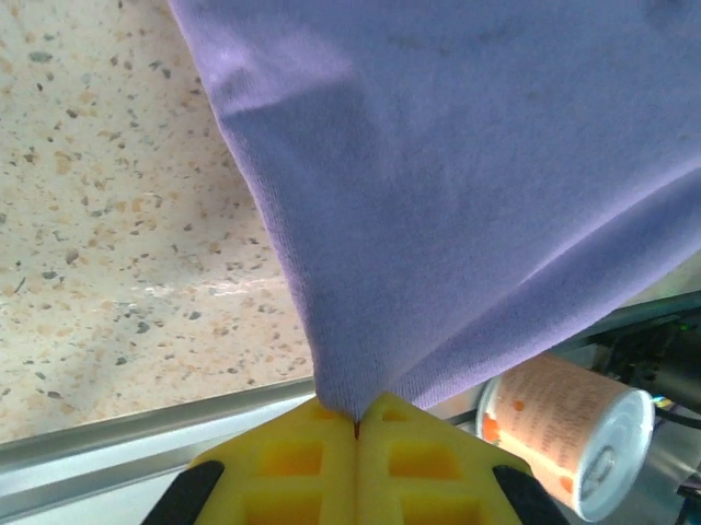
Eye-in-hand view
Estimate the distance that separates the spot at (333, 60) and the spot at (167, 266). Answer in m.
0.082
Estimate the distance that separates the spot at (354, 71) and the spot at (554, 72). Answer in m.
0.083
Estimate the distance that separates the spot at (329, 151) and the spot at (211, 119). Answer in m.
0.038
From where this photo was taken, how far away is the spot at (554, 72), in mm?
158
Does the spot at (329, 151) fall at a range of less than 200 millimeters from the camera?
yes
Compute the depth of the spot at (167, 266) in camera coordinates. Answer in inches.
5.4
